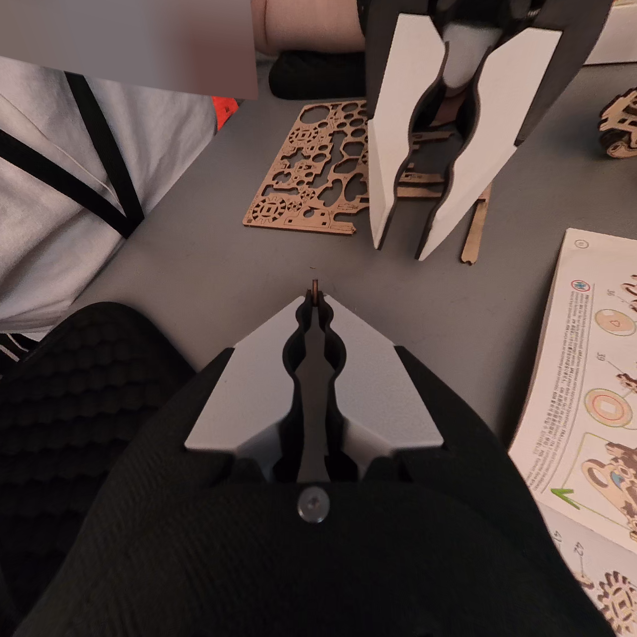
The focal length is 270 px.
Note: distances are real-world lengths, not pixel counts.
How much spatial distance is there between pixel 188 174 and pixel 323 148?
0.482 ft

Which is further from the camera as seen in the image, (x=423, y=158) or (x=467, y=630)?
(x=423, y=158)

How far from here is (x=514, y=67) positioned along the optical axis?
0.379 ft

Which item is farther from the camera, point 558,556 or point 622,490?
point 622,490

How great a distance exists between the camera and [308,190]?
224 mm

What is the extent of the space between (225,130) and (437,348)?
0.327 metres

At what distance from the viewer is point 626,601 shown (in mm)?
95

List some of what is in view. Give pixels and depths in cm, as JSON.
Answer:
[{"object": "partly built wooden model", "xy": [621, 131], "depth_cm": 16.5}, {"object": "laser-cut wooden parts sheet", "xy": [310, 182], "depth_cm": 23.0}]

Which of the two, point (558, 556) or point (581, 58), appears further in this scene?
point (581, 58)

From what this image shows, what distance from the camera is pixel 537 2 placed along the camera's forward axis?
0.112m

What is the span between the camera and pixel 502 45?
0.396 ft

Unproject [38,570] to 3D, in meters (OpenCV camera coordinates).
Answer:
(-0.134, 0.121, 0.128)

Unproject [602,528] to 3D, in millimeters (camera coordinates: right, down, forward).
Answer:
(110, 81, 103)

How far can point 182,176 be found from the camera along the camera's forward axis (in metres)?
0.283

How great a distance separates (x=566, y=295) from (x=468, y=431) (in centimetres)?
12.3

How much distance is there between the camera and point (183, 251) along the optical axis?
0.766ft

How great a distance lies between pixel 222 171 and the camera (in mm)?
271

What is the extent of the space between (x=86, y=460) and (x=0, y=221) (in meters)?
0.170
